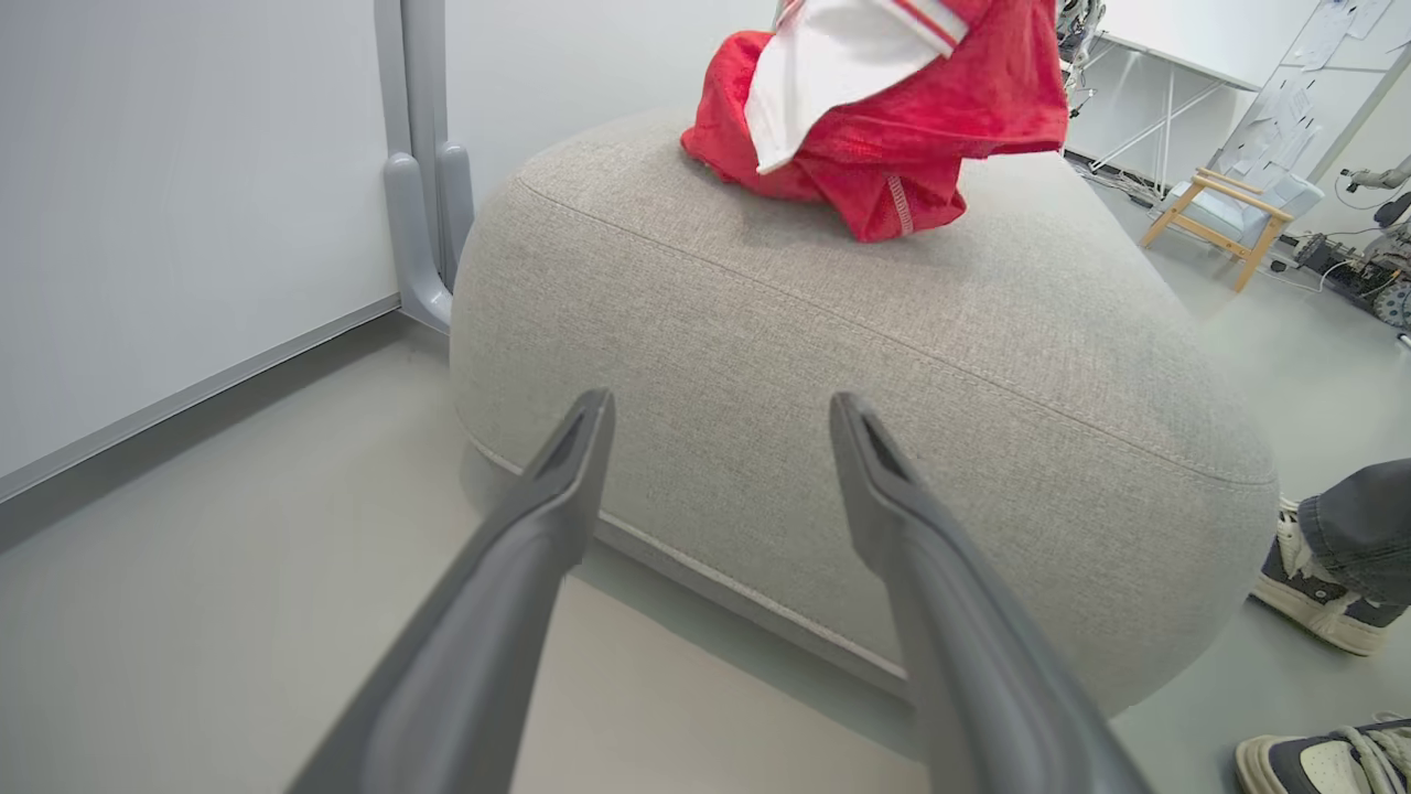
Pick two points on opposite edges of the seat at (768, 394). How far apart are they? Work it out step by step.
Real size ≈ 52.5 cm
Edges: (450, 354), (1272, 458)
Apparent size = √((1272 - 450)² + (458 - 354)²) = 829 px
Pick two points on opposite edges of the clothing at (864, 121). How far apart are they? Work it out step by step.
Real size ≈ 21.0 cm
Edges: (693, 121), (1067, 121)
Apparent size = 1067 - 693 = 374 px
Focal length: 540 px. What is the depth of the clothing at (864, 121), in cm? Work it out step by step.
Depth = focal length · real size / apparent size = 540 · 21.0 / 374 = 30.3 cm
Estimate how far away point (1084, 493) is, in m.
0.276
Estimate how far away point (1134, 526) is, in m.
0.274
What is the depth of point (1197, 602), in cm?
28.3
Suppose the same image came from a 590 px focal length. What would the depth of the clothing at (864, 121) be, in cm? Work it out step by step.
Depth = focal length · real size / apparent size = 590 · 21.0 / 374 = 33.1 cm
